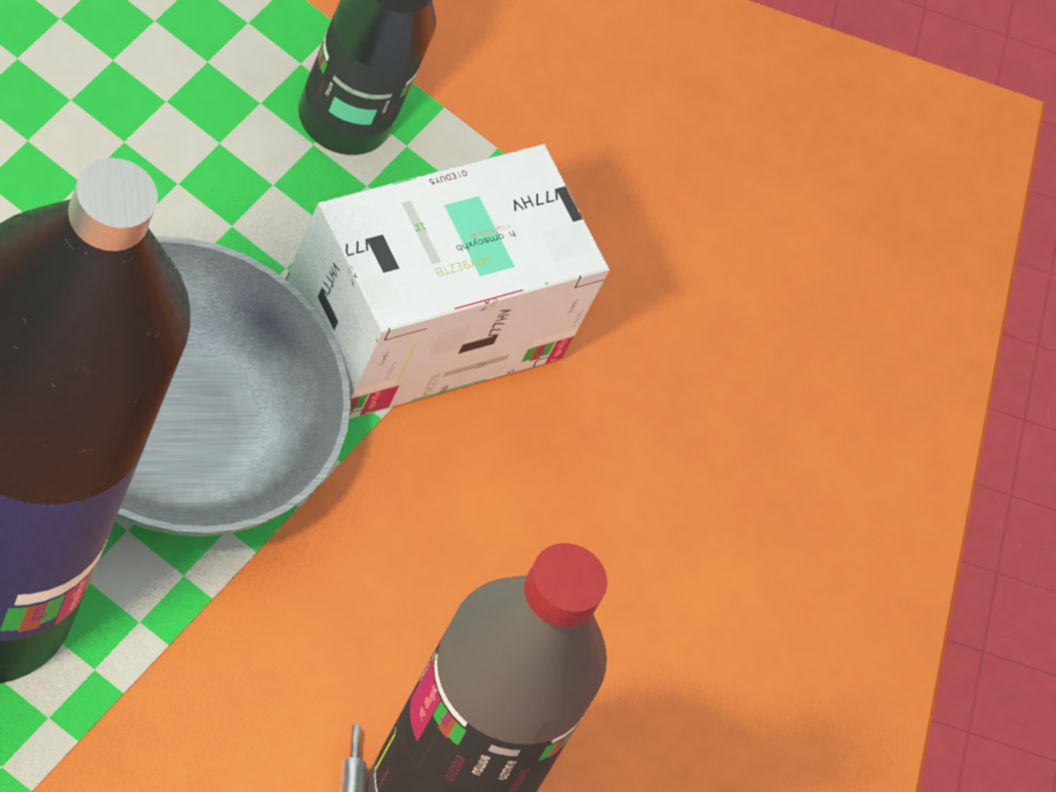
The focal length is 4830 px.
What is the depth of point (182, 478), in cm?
206.3
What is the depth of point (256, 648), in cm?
203.7
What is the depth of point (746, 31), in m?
2.275
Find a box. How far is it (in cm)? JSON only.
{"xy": [450, 276], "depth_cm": 206.2}
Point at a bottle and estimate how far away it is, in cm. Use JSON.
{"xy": [77, 392], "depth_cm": 179.6}
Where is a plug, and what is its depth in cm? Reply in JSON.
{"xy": [353, 766], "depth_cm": 200.9}
